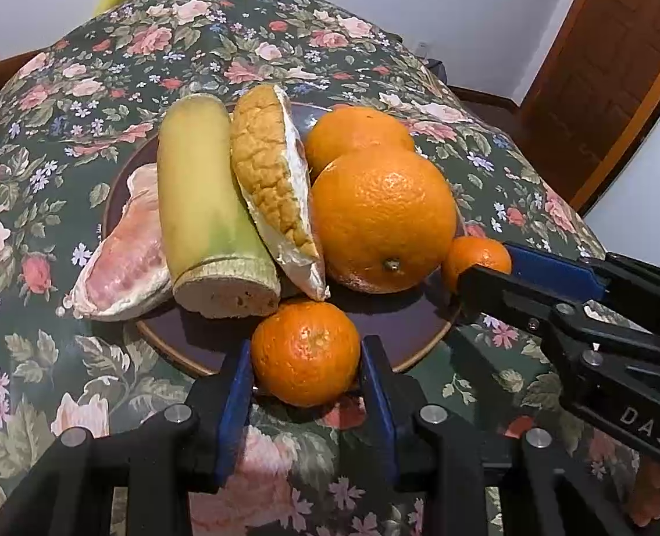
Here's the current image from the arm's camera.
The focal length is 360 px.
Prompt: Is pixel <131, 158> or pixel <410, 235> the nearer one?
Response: pixel <410, 235>

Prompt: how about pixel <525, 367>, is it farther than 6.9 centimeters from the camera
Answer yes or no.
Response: Yes

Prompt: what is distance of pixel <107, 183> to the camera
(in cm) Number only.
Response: 16.7

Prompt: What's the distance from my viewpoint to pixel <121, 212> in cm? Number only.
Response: 14.9

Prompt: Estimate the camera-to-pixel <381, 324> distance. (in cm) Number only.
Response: 15.9

